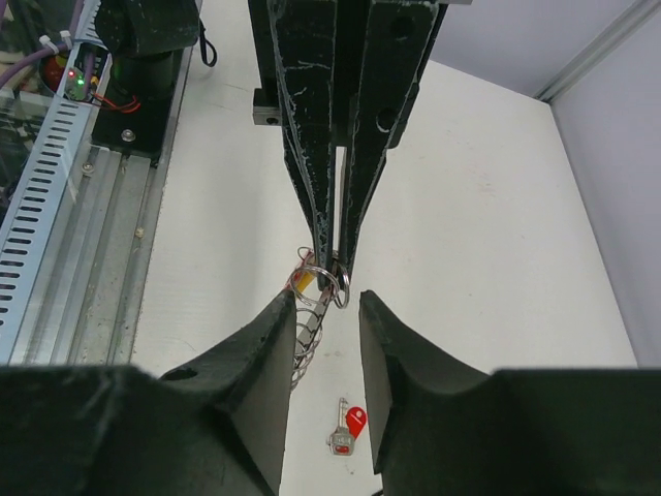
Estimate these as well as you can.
The point at (422, 24) lies at roughly 13 cm from the camera.
The red-tagged key at (350, 426) has a depth from the camera of 40 cm.
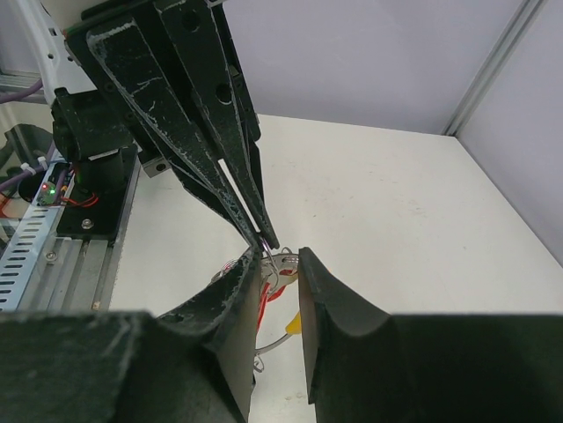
The point at (504, 398) lies at roughly 3 cm from the camera.
The point at (311, 157) has a depth from the camera of 66 cm.
